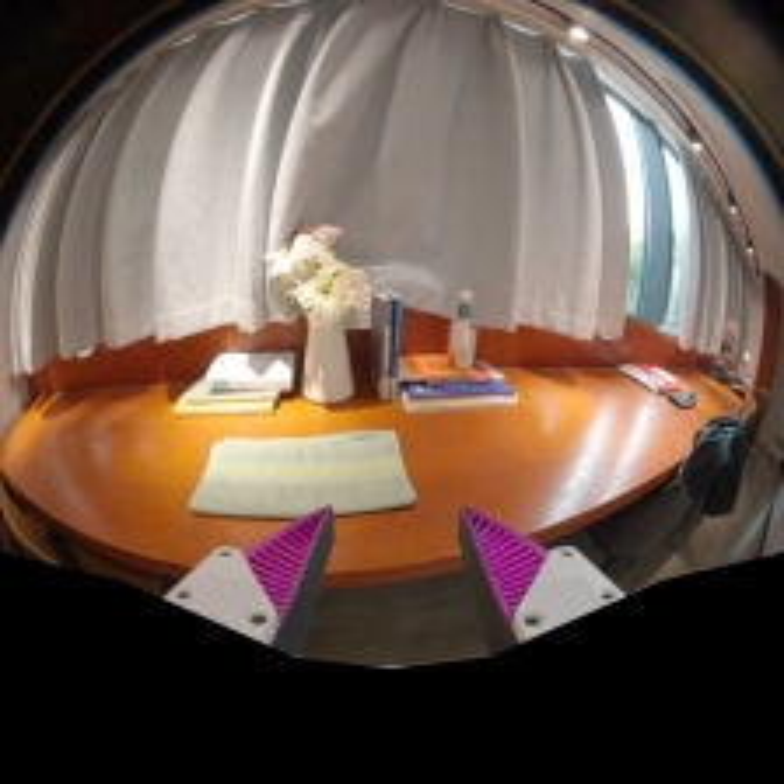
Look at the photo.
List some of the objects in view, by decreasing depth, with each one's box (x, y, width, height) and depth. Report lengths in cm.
book: [399, 354, 105, 31], 78.0 cm
white bottle: [448, 290, 28, 78], 73.2 cm
book: [402, 382, 112, 17], 73.0 cm
white flower vase: [301, 315, 53, 87], 68.4 cm
book: [371, 290, 21, 112], 68.0 cm
book: [203, 354, 91, 38], 67.6 cm
book: [182, 378, 98, 24], 65.8 cm
book: [172, 399, 104, 17], 62.0 cm
flower bouquet: [270, 224, 101, 178], 57.3 cm
green placemat: [189, 430, 227, 88], 49.0 cm

